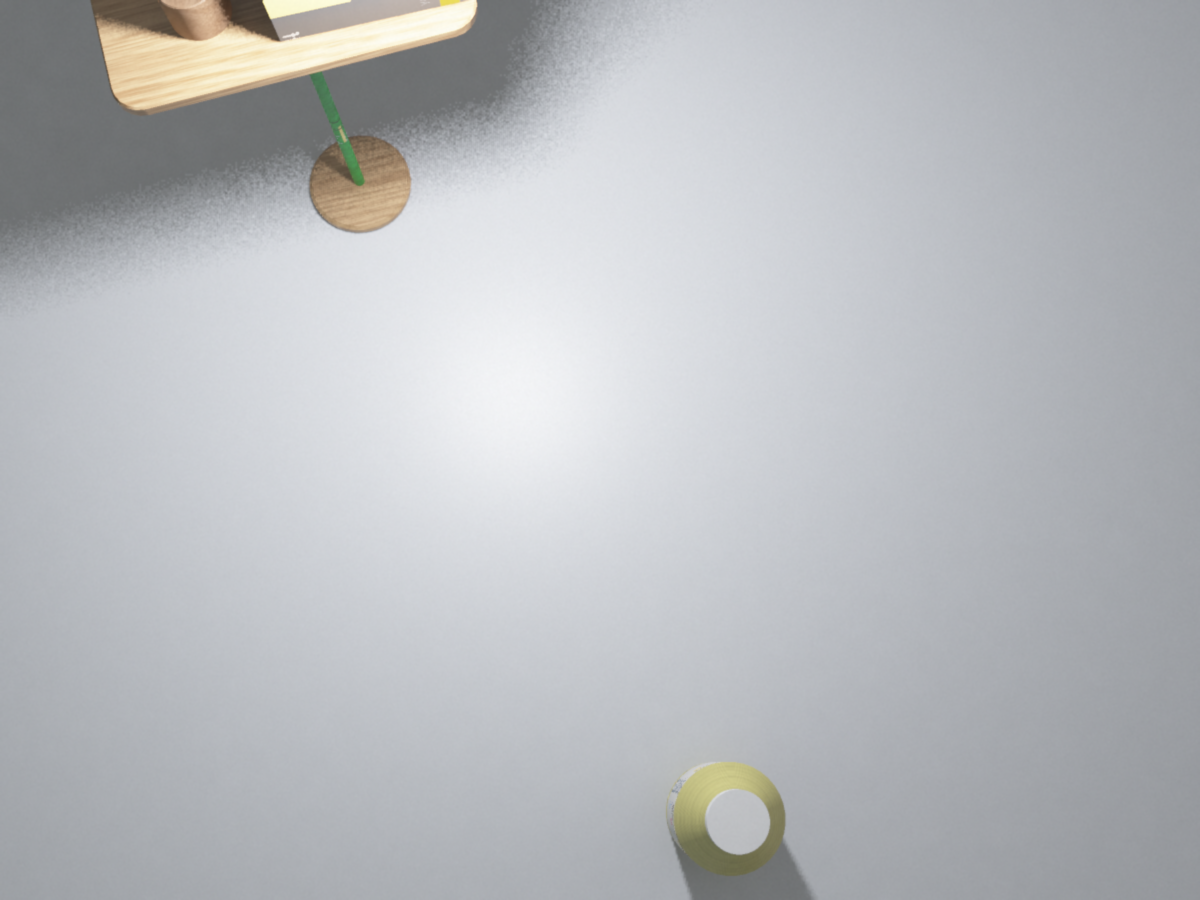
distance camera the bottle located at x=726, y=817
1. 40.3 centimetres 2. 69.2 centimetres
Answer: 2
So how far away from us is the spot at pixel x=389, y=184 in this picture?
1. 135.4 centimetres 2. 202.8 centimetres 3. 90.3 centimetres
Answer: 3
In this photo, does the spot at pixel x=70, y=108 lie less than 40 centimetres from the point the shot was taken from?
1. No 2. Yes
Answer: 1
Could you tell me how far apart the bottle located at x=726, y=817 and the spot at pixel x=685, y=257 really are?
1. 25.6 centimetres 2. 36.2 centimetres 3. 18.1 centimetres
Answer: 2
